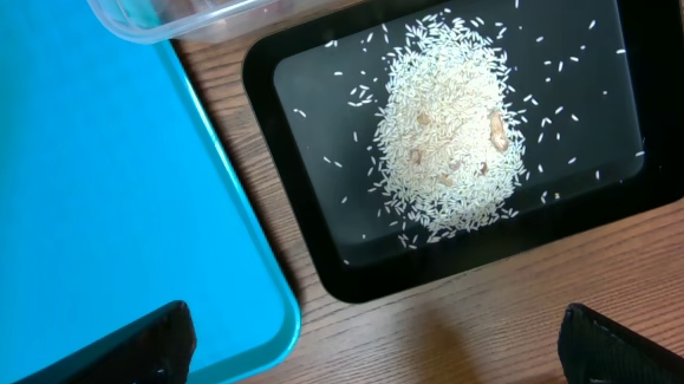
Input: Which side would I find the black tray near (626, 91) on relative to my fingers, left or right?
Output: Right.
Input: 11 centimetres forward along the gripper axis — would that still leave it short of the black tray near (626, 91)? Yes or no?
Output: Yes.
